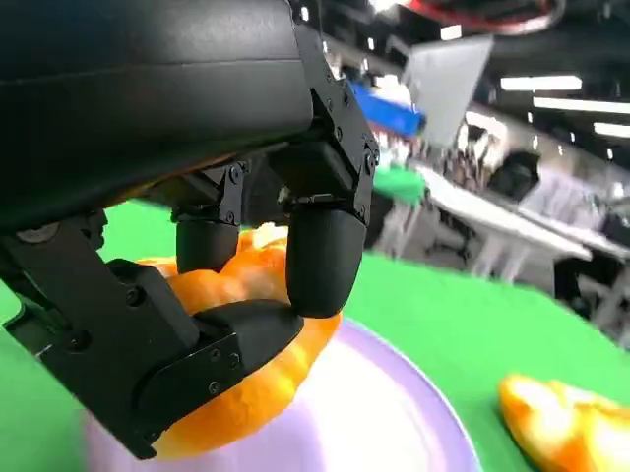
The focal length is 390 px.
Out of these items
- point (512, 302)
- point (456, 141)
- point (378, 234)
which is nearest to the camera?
point (512, 302)

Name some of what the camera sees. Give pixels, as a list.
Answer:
- bread (247, 383)

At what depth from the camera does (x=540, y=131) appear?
15.379 feet

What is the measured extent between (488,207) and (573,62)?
13.942 ft

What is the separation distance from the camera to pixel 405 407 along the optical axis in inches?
9.34

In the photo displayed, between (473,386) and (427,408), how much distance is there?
0.10m

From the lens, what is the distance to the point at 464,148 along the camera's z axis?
4.63 metres

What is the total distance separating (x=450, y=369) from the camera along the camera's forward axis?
32.3 centimetres

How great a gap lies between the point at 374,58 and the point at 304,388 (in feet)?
17.47

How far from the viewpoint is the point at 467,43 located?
1.33 meters

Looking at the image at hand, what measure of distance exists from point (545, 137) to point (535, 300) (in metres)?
4.88

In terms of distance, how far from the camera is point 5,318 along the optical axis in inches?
8.45

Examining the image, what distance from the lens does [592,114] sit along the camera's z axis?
439.4 centimetres

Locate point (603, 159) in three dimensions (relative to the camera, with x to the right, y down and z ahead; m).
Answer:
(3.247, -0.895, 4.389)

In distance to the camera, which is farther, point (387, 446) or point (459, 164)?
point (459, 164)

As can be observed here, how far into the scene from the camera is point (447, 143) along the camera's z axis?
1306 mm

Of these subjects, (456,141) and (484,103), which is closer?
(456,141)

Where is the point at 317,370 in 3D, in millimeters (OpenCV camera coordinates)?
(-2, 87, 251)
